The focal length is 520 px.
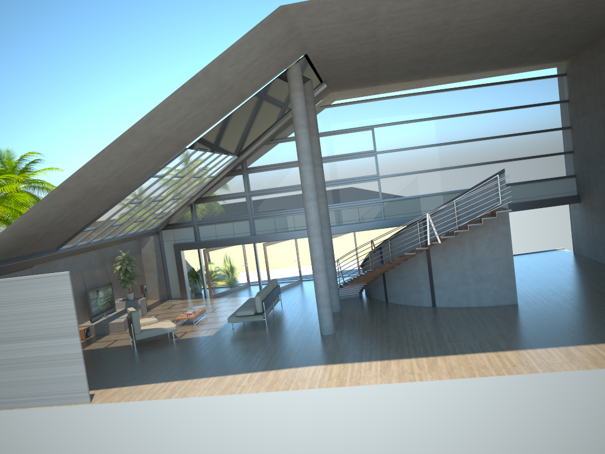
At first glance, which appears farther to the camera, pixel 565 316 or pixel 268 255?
pixel 268 255

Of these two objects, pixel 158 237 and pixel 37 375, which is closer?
pixel 37 375

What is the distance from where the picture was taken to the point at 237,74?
1118 centimetres

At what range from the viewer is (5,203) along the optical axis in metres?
20.9

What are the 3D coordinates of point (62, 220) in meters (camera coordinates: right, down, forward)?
(-5.75, -0.15, 12.53)

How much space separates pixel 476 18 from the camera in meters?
11.9

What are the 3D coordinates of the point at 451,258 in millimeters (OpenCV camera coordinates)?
(4088, 853, 14415)

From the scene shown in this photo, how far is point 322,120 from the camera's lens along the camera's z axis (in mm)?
19328

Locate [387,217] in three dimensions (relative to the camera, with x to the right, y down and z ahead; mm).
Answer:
(3139, -361, 19400)

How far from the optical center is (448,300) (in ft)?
47.9

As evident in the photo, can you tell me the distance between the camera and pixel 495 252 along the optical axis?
14.0 m

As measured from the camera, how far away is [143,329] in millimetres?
14927

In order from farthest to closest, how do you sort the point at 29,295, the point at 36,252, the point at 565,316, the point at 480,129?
the point at 480,129, the point at 36,252, the point at 565,316, the point at 29,295

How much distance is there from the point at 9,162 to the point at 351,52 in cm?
1822

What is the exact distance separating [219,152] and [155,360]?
21.3 ft

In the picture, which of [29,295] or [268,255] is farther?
[268,255]

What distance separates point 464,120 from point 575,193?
4981 millimetres

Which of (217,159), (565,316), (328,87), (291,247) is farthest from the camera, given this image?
(291,247)

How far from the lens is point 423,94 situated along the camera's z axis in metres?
19.0

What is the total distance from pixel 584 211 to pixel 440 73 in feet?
23.8

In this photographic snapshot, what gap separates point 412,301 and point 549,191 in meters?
7.97

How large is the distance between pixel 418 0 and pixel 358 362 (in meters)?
7.41

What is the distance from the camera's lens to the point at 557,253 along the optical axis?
20.5 m
